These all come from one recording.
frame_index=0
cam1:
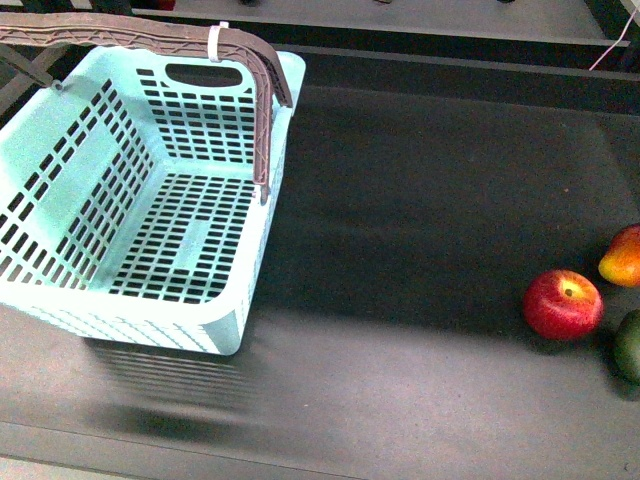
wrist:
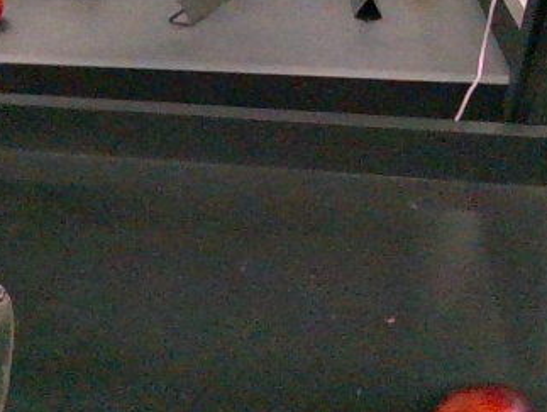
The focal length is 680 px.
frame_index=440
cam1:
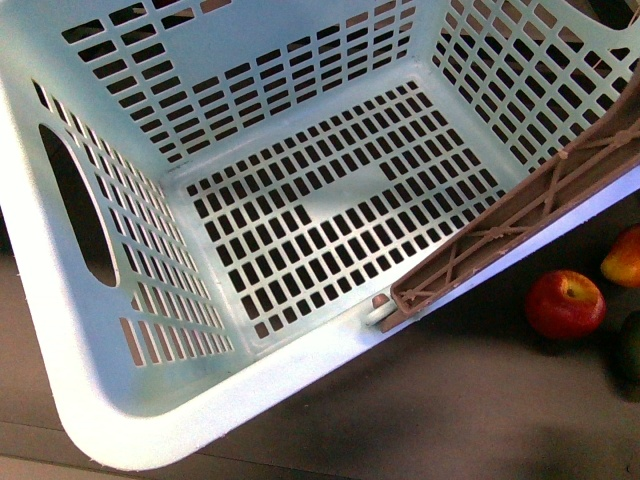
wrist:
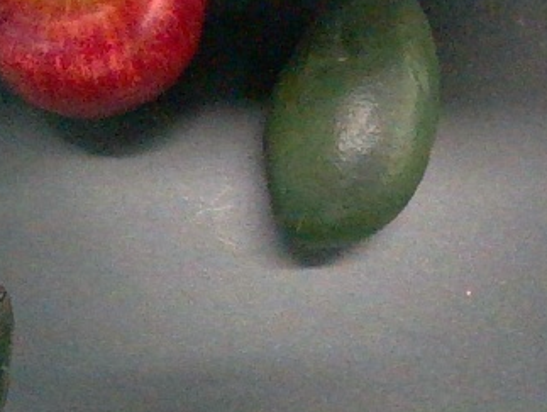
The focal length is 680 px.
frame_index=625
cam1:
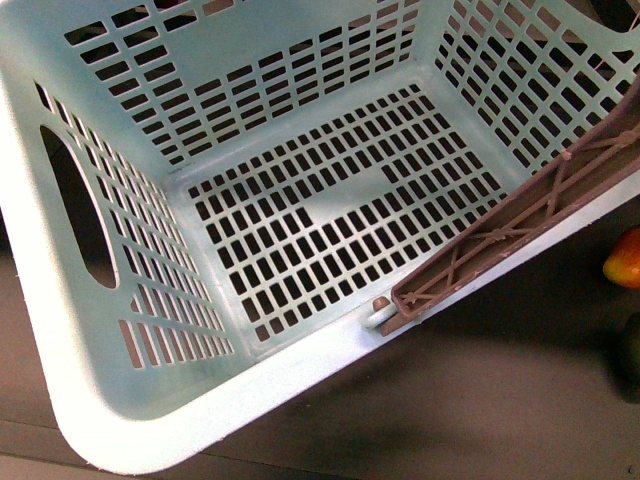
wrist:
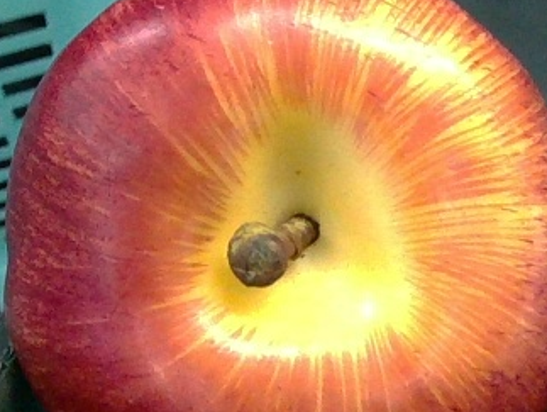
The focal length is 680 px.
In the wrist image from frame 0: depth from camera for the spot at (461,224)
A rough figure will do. 76 centimeters
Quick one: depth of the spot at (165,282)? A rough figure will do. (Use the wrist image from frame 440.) 25 centimeters
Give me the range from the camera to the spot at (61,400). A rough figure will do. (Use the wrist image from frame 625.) 7 centimeters
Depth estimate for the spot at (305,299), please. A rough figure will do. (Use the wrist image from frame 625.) 8 centimeters
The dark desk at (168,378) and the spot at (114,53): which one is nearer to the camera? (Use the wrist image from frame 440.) The spot at (114,53)
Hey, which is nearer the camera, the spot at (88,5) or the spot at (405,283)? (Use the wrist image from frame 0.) The spot at (405,283)
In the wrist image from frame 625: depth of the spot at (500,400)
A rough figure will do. 7 centimeters
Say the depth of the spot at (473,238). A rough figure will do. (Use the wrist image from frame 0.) 74 centimeters
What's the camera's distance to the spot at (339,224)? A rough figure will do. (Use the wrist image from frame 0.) 75 centimeters
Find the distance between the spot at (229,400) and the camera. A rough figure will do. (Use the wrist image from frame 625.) 7 centimeters
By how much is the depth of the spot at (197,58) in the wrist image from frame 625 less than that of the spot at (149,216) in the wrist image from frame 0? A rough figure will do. 68 centimeters
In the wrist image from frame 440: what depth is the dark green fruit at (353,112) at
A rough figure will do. 20 centimeters
